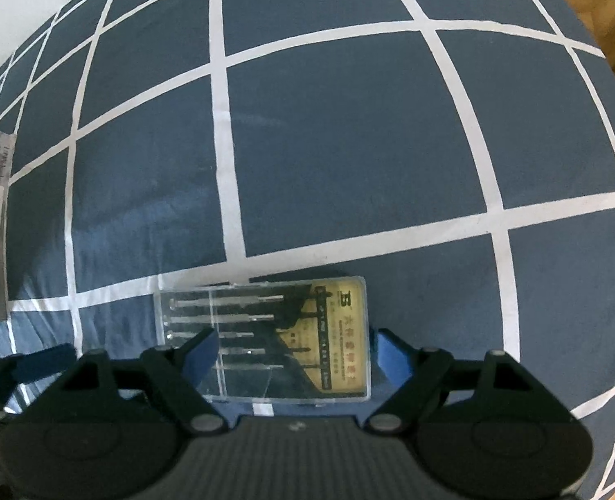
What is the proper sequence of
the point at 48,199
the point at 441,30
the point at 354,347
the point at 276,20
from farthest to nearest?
the point at 48,199 → the point at 276,20 → the point at 441,30 → the point at 354,347

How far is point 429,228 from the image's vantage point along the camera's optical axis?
0.18 metres

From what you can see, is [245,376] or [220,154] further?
[220,154]

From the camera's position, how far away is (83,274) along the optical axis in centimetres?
21.6

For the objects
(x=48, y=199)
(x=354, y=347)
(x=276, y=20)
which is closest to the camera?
(x=354, y=347)

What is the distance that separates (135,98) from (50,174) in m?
0.14

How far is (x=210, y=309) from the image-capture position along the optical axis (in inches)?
6.14

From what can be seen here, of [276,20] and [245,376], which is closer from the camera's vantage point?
[245,376]

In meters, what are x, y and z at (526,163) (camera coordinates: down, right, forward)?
(-0.064, 0.157, 0.165)

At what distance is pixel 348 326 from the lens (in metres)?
0.15

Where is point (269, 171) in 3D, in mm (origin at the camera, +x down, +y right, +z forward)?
(-52, -25, 192)

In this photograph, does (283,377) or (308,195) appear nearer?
(283,377)

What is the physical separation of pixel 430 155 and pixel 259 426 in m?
0.18

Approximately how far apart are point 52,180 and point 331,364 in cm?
33.0

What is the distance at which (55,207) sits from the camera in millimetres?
228

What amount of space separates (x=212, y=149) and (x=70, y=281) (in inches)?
7.42

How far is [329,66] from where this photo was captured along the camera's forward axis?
18.9 cm

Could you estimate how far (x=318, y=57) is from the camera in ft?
0.62

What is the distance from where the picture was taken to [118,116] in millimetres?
218

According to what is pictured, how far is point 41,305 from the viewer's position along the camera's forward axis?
0.23m

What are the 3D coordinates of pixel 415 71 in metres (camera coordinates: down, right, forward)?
(-0.130, 0.079, 0.179)

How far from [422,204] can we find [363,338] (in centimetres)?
9.1

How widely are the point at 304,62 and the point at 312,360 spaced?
202mm
